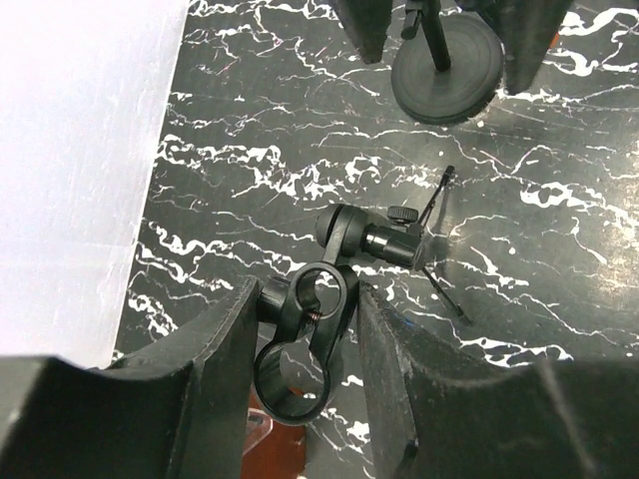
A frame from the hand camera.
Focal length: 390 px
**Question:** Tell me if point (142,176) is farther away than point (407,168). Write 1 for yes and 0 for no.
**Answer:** 1

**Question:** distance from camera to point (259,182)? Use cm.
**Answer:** 51.9 centimeters

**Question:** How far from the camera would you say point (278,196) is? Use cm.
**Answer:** 50.6 centimeters

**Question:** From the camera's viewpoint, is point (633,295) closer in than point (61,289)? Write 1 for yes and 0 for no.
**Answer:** 1

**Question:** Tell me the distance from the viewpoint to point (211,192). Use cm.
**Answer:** 55.0 centimeters

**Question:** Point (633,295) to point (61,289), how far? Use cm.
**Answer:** 65.5 centimeters

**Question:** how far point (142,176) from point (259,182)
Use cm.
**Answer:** 20.1 centimeters

